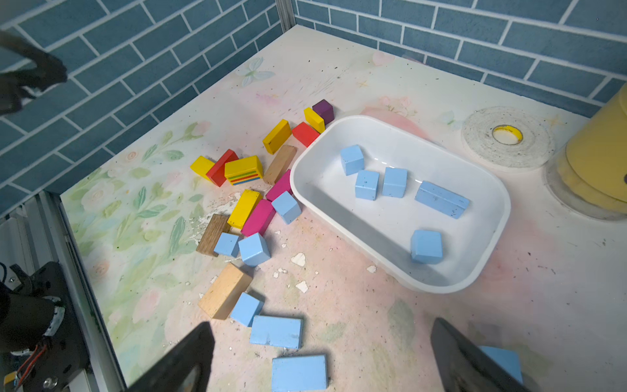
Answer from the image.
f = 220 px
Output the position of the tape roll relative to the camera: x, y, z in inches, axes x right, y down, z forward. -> (12.3, -3.0, 13.1)
